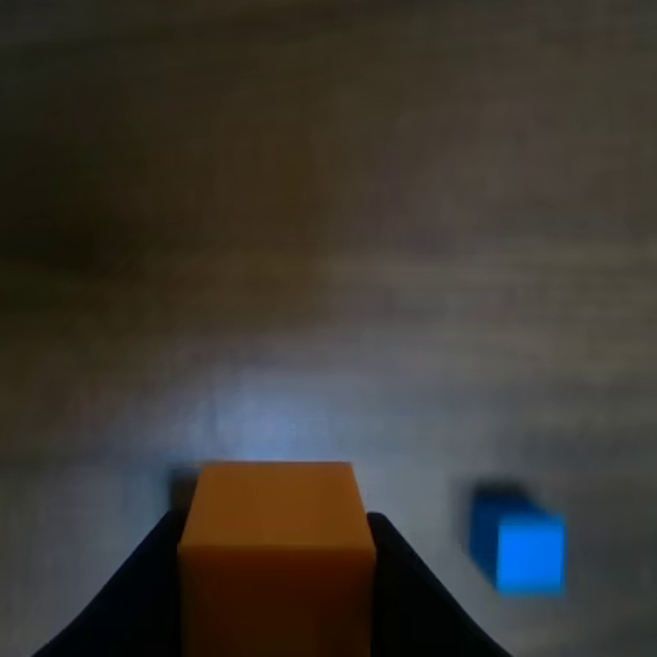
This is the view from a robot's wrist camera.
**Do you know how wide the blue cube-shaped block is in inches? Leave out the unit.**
1.4

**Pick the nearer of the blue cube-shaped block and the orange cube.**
orange cube

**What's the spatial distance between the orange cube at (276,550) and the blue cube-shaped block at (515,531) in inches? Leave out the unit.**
6.8

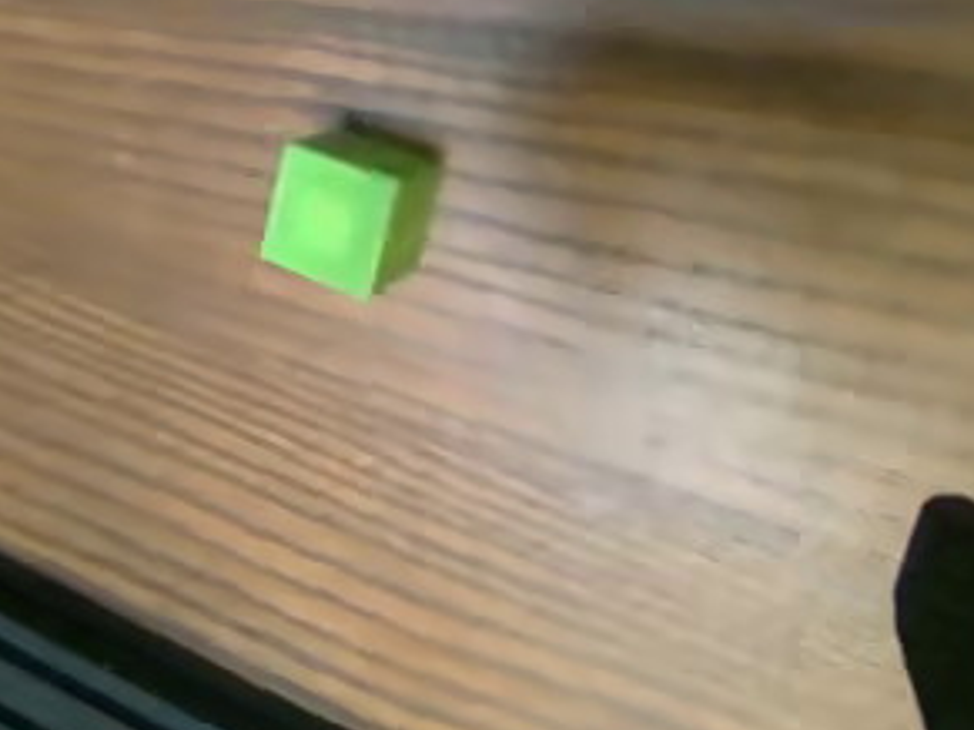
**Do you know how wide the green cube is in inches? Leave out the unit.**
1.3

